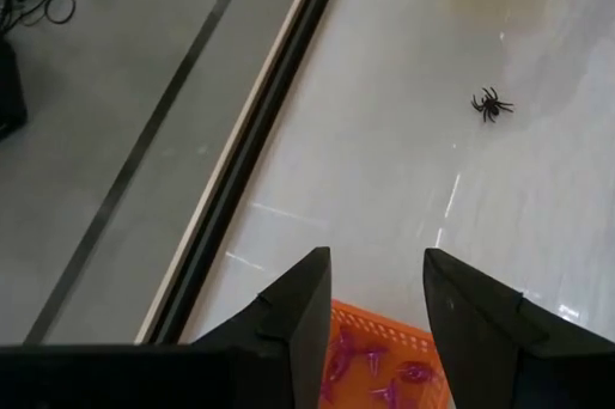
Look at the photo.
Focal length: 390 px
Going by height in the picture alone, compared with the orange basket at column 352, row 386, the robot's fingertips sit higher.
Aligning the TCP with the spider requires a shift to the right.
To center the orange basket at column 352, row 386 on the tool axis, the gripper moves 0.4 centimetres to the left and 16.7 centimetres down.
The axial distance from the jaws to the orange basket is 11.8 centimetres.
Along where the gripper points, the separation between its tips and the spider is 24.2 centimetres.
